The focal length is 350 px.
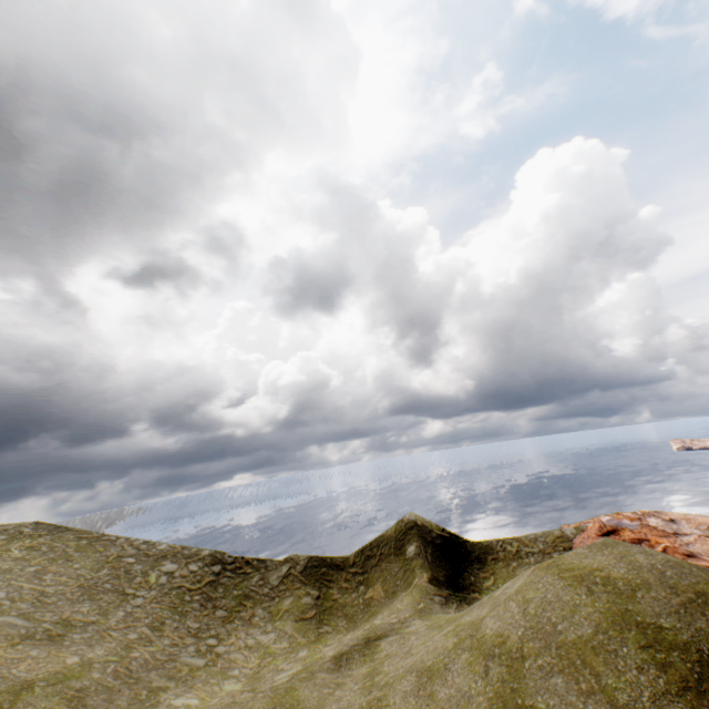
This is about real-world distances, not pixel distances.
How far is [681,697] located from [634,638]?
3.68 feet

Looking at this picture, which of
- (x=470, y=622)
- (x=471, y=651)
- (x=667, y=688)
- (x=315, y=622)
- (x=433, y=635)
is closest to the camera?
(x=667, y=688)

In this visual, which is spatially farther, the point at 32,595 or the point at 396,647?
the point at 32,595

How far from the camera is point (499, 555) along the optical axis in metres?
27.5

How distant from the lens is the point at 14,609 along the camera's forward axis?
17.5 meters

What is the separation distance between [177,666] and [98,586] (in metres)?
8.80

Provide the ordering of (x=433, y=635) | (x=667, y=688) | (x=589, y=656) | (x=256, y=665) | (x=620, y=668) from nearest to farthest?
(x=667, y=688), (x=620, y=668), (x=589, y=656), (x=433, y=635), (x=256, y=665)

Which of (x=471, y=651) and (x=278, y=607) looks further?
(x=278, y=607)

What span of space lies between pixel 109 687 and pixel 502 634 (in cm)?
1562

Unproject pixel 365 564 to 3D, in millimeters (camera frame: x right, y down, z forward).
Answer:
(816, 16285, 27500)

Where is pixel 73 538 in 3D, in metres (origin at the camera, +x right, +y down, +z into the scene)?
(-21.80, 14.32, 27.52)

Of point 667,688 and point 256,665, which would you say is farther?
point 256,665

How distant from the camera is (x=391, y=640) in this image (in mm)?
15266

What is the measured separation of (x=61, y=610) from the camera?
61.8ft

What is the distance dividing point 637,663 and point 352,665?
11.5 metres

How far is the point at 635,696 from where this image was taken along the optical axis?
6.60 meters

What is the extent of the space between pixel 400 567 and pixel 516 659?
19209 millimetres

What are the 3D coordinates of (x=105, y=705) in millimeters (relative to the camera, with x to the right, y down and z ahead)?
(-9076, 12796, 12938)

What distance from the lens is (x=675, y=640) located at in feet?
23.6

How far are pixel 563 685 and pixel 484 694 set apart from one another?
1826 millimetres

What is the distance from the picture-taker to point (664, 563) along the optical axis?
914cm

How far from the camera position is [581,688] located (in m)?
7.12

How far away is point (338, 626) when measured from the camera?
22844mm
